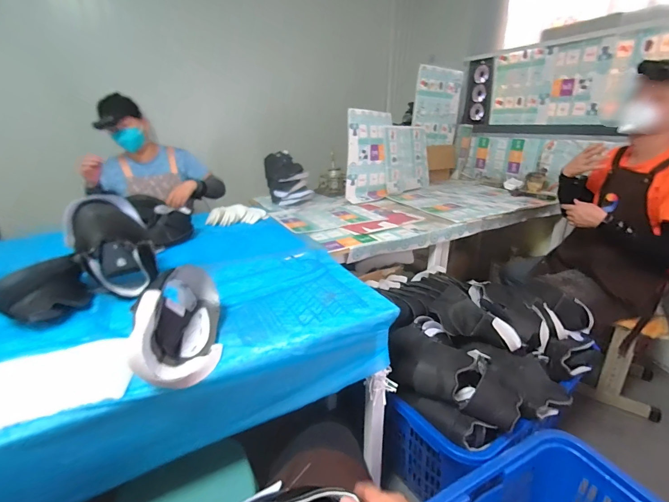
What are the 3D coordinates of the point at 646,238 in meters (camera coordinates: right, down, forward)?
(1.176, -0.048, 1.240)

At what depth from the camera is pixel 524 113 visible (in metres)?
2.088

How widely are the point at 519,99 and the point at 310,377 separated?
225.3cm

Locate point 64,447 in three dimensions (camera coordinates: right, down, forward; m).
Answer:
(-0.439, 0.319, 0.541)

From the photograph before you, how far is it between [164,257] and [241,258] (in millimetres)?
267

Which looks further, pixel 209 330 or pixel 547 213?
pixel 547 213

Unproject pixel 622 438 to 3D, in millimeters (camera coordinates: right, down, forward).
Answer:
(1190, 772, 1379)

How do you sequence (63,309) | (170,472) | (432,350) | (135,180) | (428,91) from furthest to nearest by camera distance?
(428,91)
(135,180)
(432,350)
(63,309)
(170,472)

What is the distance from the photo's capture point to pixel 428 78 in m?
2.197

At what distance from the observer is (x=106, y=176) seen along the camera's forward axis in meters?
1.497

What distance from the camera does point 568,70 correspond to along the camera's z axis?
6.103 feet

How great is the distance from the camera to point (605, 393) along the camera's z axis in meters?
1.454

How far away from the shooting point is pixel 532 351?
1.099 metres

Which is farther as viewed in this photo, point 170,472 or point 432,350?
point 432,350

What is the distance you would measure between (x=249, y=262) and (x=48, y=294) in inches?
20.17

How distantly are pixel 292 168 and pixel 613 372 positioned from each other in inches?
70.72

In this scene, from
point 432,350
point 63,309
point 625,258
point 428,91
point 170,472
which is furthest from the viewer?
point 428,91

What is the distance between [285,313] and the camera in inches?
31.12

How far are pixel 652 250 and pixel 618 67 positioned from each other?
1068 mm

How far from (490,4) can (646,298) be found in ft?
6.768

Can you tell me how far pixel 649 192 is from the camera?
1196 millimetres

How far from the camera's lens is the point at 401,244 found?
4.390 ft

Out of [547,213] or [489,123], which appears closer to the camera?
[547,213]
